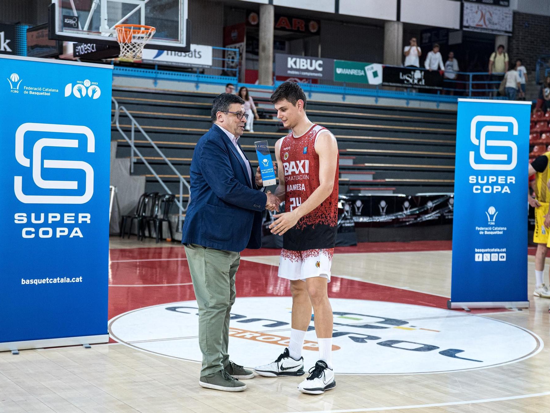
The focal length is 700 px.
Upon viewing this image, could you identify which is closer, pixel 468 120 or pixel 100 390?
pixel 100 390

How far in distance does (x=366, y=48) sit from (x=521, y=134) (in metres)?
20.8

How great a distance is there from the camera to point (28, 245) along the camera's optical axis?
490 cm

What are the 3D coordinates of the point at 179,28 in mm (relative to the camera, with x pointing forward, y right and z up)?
(10689, -1461, 2709)

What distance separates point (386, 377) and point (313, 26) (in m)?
22.3

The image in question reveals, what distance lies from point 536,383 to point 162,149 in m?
12.2

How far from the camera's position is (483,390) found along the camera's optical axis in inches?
167

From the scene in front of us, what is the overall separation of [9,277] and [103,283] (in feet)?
2.21

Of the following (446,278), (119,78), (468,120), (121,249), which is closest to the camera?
(468,120)

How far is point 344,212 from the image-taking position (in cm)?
1335

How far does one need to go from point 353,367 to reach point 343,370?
0.12 m

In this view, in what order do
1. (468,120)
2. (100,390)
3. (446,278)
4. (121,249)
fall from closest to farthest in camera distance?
(100,390)
(468,120)
(446,278)
(121,249)

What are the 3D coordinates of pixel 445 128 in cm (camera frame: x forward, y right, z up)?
(2119, 513, 234)

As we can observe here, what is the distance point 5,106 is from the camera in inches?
188

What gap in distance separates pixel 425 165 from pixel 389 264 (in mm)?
9137

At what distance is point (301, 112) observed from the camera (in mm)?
4339

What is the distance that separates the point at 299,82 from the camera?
20.3 metres

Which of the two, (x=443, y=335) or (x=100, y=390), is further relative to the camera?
(x=443, y=335)

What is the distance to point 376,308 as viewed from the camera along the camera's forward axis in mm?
6931

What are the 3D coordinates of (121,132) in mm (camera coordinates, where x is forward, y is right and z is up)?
(14381, -3159, 1529)

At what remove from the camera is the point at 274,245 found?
1242cm

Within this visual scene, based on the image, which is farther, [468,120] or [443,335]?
[468,120]

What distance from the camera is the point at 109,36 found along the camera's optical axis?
9.99 m
